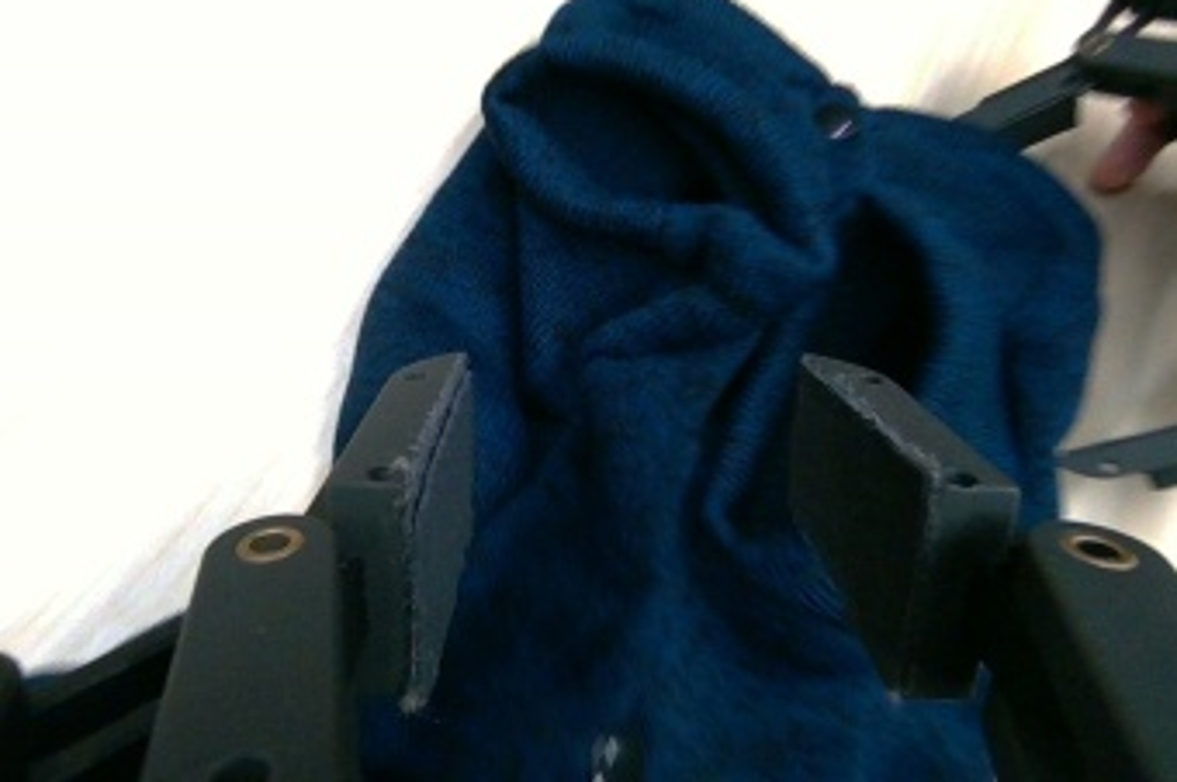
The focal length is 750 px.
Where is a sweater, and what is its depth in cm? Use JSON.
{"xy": [701, 247], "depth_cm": 17.7}
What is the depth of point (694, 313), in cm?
17.7
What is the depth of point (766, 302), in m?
0.174
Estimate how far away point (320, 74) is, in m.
0.210
